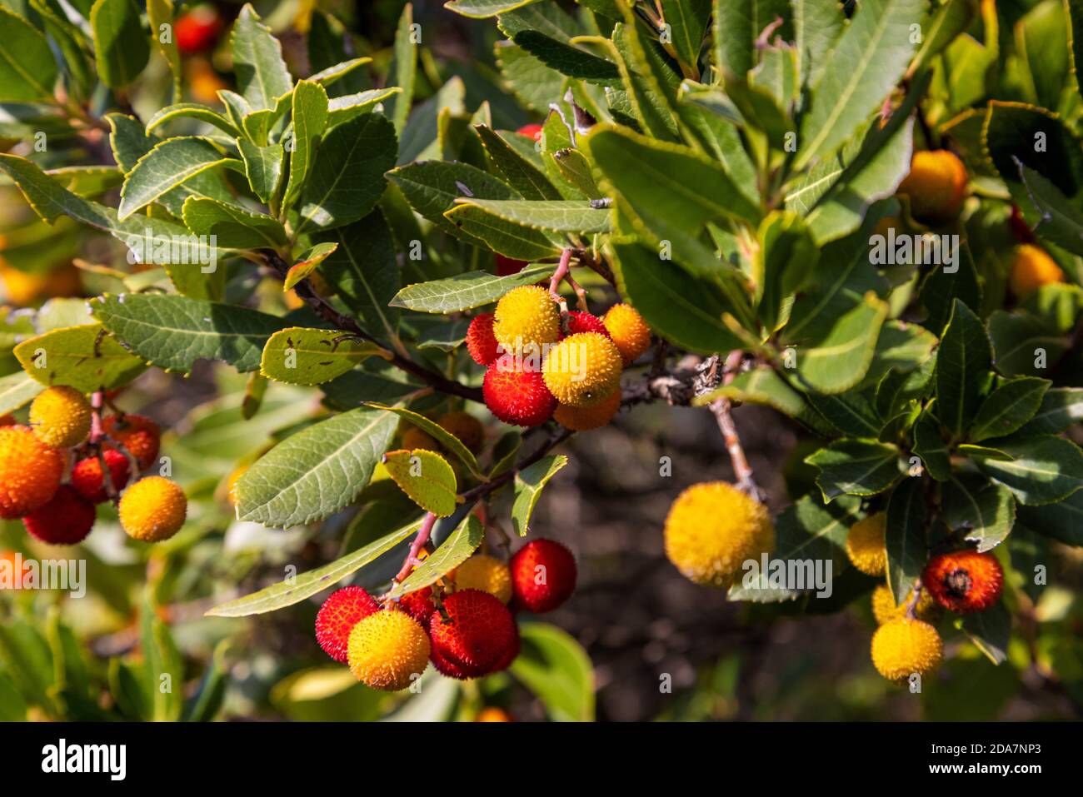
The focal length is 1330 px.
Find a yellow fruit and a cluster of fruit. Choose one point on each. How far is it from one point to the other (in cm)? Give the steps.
Yellow fruit: at (716, 533), depth ≈ 25.2 cm
Cluster of fruit: at (446, 617), depth ≈ 26.7 cm
Gap in the image plane ≈ 5.6 cm
Depth gap = 26.7 - 25.2 = 1.5 cm
Total distance = √(gap in the image plane² + depth gap²) = √(5.6² + 1.5²) = 5.8 cm
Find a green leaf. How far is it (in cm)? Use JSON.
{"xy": [311, 580], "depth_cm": 26.6}
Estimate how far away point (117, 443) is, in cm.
30.6
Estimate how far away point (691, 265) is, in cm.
22.5
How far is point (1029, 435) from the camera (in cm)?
27.6
